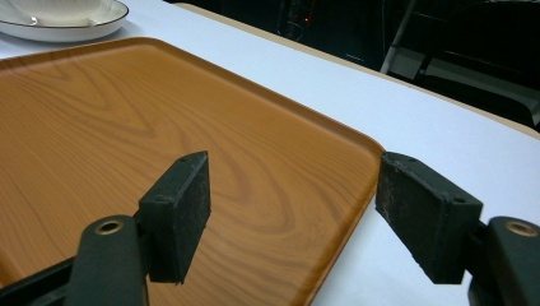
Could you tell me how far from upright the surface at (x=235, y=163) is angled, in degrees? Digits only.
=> 89
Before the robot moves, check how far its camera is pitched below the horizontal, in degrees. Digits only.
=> 39
